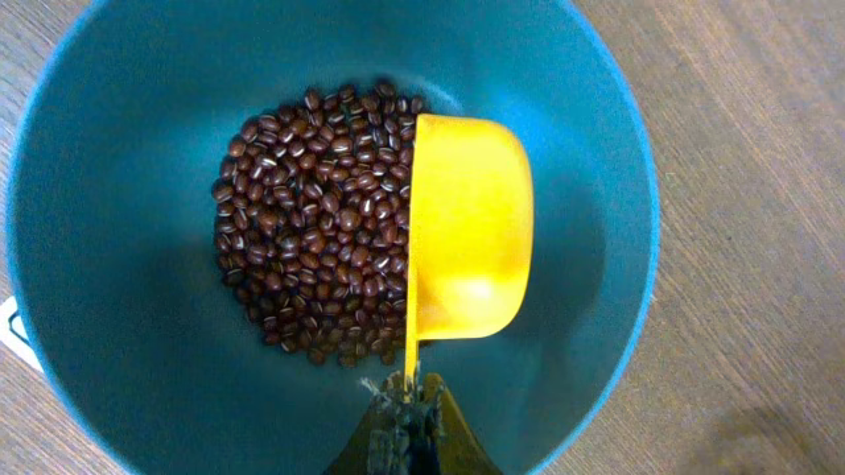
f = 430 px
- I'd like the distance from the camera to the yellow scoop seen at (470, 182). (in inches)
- about 4.1 inches
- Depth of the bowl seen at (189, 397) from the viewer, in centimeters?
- about 13.3 centimeters
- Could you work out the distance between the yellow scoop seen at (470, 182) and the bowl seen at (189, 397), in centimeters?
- about 10.9 centimeters
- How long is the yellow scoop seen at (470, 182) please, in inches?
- about 2.2 inches
